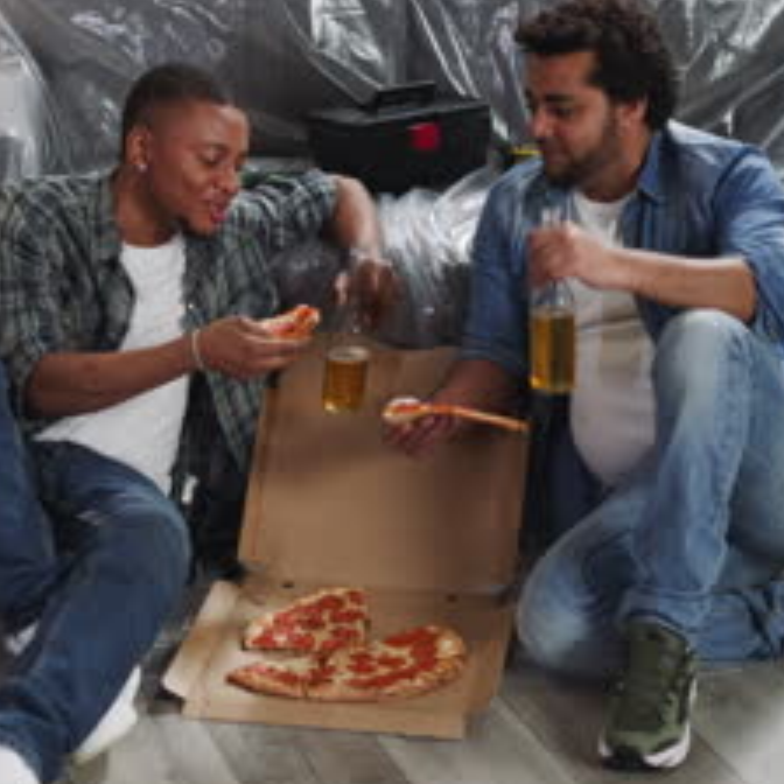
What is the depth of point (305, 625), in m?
2.947
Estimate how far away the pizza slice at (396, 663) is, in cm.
284.6
